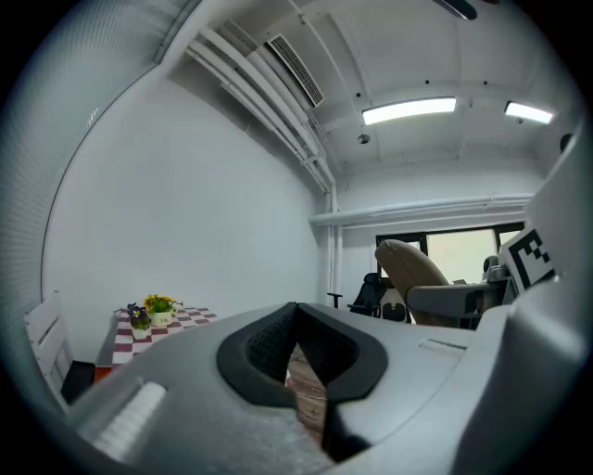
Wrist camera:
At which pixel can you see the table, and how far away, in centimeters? [181, 318], 62 cm
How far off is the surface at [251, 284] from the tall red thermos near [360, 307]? Not in the image
